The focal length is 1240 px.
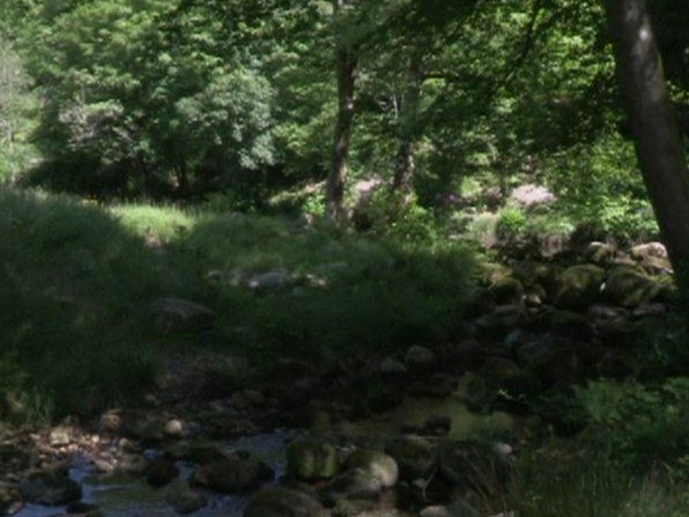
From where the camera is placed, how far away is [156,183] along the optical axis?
35442 mm

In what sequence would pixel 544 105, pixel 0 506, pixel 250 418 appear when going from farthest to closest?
pixel 544 105 → pixel 250 418 → pixel 0 506

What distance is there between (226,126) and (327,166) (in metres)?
3.32

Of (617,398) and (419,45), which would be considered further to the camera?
(419,45)

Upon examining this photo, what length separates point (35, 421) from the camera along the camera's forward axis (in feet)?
41.3

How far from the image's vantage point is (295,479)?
36.1ft

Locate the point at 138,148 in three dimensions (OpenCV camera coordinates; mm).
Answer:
(-5476, -2923, 33437)

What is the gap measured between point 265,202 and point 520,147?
16.4 m

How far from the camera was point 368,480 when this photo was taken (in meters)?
10.5

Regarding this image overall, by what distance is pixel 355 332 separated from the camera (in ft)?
53.1

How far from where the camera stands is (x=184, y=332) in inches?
596

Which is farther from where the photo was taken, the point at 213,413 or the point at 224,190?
the point at 224,190

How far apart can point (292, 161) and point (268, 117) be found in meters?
1.30

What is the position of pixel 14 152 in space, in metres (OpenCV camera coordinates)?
(-10.05, -3.25, 38.55)

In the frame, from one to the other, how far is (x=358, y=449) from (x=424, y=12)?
5659mm

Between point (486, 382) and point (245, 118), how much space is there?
762 inches

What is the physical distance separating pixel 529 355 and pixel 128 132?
67.9ft

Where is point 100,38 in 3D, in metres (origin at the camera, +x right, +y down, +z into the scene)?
(-6.59, -5.95, 33.99)

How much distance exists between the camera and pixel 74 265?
52.7 ft

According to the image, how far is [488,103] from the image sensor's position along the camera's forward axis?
51.0ft

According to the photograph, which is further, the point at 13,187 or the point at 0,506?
the point at 13,187

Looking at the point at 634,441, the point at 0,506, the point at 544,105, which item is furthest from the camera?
the point at 544,105

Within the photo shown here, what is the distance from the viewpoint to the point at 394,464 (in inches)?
424
